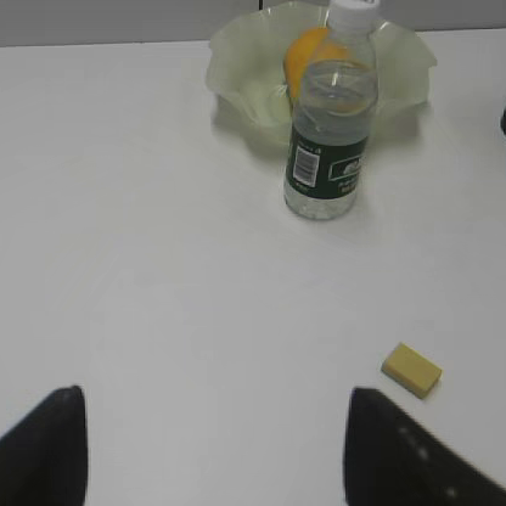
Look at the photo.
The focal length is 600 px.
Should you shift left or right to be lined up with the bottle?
right
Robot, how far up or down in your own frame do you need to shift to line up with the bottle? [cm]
up: 3.2 cm
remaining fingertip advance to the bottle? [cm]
32.8 cm
